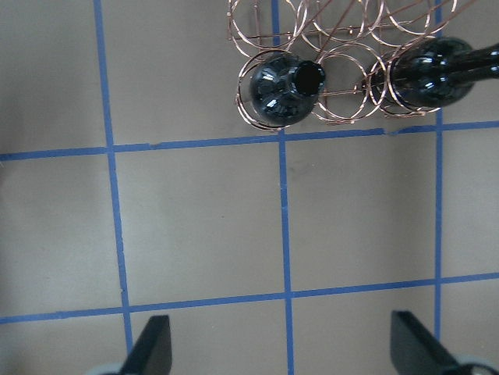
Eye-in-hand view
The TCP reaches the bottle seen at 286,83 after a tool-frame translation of 16 millimetres to the right, 129 millimetres up and 141 millimetres forward.
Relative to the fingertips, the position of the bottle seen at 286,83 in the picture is higher.
